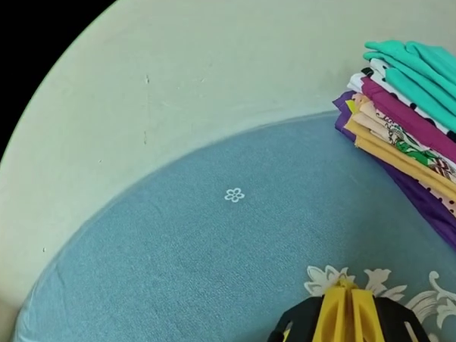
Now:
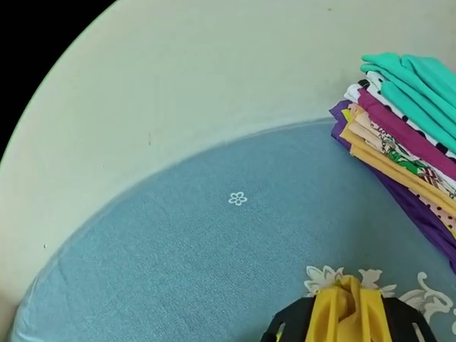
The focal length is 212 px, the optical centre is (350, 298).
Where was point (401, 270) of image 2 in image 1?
[412, 269]
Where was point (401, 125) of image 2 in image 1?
[408, 113]
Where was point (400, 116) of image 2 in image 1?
[407, 103]
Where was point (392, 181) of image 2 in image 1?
[401, 173]
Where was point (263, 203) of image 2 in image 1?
[262, 199]
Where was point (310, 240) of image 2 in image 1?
[311, 237]
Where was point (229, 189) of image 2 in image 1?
[225, 185]
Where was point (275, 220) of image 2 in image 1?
[273, 217]
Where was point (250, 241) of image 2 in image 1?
[246, 240]
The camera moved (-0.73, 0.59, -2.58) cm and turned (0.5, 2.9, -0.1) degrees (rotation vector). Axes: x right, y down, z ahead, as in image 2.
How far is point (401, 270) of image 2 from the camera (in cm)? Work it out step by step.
In image 1: (412, 269)
Lens distortion: small
Corrected for the turn = (412, 269) rotated by (-0.5, -2.9, 0.1) degrees = (400, 271)
Shift in x = 400 − 401 = -1 px, too small to triangulate
Depth ≈ 32.8 cm
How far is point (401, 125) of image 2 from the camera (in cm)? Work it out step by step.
In image 1: (408, 113)
Lens distortion: too large to triangulate
Depth ≈ 27.7 cm
